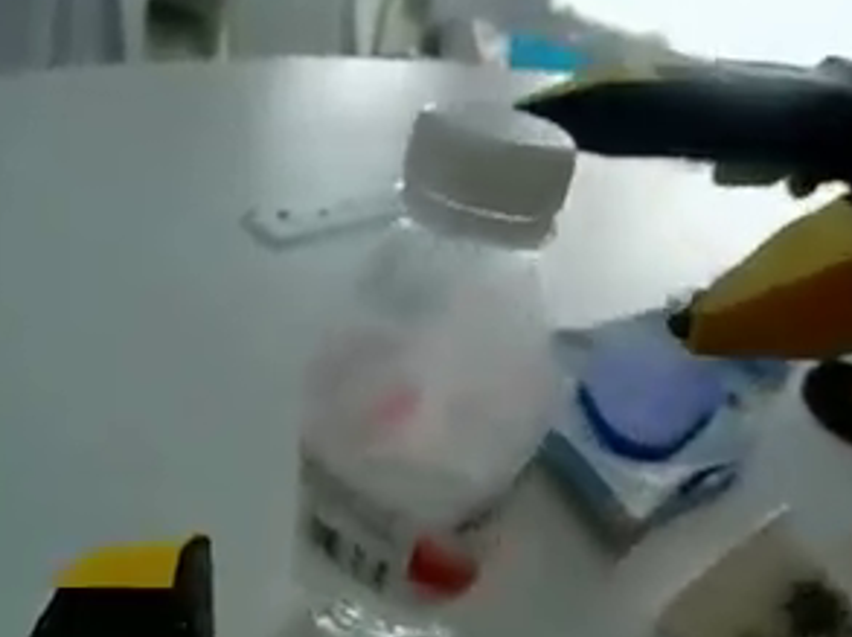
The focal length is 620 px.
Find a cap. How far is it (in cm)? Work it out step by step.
Location: (489, 170)
Edges: (404, 152), (568, 193)
Size in pixels = √((568 - 404)² + (193 - 152)²) = 169 px
Actual size ≈ 3.1 cm
Distance from the camera = focal length × actual size / size in pixels = 620 × 3.1 / 169 = 11.4 cm
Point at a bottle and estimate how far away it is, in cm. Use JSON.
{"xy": [399, 414], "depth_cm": 11.9}
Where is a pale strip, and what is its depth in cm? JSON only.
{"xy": [321, 219], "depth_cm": 45.9}
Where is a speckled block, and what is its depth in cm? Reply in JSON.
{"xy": [777, 594], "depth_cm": 17.6}
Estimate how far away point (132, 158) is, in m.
0.47
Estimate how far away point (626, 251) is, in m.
0.57
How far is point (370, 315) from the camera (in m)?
0.12
